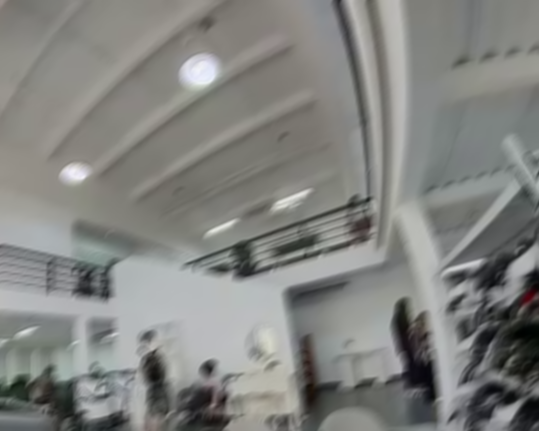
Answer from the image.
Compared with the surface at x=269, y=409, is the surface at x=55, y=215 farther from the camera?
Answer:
Yes.
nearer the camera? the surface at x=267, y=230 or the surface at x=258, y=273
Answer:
Should be the surface at x=258, y=273.
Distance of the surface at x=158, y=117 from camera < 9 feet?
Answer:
No.
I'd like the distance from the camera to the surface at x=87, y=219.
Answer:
Looks like 19.3 feet.
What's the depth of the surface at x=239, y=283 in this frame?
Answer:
14.9 feet or so.
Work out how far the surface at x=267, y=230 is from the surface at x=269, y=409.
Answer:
Close to 22.0 feet.
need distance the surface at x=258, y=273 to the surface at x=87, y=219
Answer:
Around 14.9 feet, point to point.
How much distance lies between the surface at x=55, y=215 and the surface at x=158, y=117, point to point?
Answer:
My estimate is 10.9 feet.
